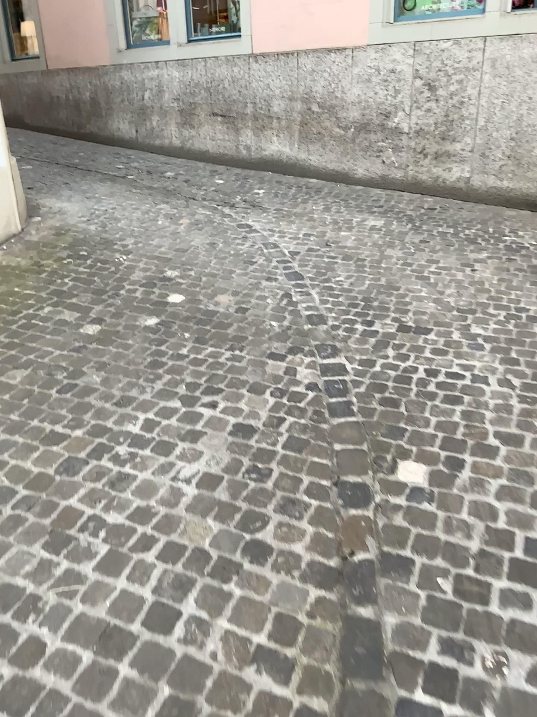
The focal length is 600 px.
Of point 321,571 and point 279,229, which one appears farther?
point 279,229

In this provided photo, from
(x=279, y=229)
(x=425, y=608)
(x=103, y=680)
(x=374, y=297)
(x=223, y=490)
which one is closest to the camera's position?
(x=103, y=680)

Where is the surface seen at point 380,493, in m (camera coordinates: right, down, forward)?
(0.38, 0.48, 2.01)

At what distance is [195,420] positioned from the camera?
94.6 inches

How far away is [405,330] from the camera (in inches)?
121

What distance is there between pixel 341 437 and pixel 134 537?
2.83 ft

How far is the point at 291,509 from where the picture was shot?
76.8 inches

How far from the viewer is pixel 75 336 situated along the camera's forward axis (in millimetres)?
3078

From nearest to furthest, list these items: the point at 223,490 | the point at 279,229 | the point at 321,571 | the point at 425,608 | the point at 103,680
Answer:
1. the point at 103,680
2. the point at 425,608
3. the point at 321,571
4. the point at 223,490
5. the point at 279,229

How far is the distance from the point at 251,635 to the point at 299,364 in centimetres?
144

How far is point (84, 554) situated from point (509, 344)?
2.14 metres

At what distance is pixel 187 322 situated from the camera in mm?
3209

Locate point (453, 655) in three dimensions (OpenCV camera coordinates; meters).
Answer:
(0.46, 0.76, 1.48)

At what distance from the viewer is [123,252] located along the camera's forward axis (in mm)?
4172

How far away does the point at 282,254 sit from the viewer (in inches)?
163

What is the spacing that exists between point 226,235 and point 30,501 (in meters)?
2.89

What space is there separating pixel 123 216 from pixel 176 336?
2203 millimetres

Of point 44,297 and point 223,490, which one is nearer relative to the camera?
point 223,490

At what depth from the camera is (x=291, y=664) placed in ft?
4.85

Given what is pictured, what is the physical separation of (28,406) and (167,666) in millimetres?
1403

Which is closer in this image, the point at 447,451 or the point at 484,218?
the point at 447,451

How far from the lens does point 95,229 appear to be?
15.0 ft

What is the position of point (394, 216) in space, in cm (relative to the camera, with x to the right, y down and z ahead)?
(106, -112, 495)
